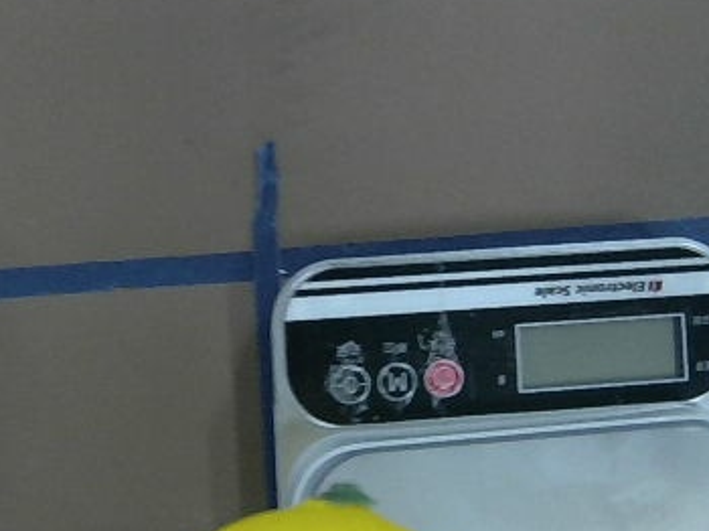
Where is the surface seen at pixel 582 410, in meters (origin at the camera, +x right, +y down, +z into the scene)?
(0.070, 0.045, 0.293)

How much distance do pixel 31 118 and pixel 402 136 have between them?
121 millimetres

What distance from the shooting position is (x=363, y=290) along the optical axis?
0.291 m

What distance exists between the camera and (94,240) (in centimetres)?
30.0

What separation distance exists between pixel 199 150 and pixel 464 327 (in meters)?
0.103

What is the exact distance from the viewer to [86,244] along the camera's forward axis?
300 millimetres

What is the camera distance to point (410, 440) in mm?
283

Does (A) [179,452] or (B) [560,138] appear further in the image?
(B) [560,138]

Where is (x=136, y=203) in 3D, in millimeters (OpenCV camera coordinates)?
(-71, -20, 303)

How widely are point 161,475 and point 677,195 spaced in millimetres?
196

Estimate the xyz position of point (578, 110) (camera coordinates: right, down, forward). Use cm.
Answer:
(7.4, -5.1, 32.6)

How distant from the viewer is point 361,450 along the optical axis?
0.280 m

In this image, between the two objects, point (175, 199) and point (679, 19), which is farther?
point (679, 19)

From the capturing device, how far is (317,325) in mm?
288

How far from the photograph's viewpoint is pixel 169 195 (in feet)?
1.000

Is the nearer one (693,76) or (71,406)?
(71,406)

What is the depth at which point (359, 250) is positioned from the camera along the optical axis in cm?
31.3

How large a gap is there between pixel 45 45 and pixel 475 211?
0.150m

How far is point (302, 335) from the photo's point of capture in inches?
11.29

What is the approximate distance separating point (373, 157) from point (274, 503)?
11.9 centimetres
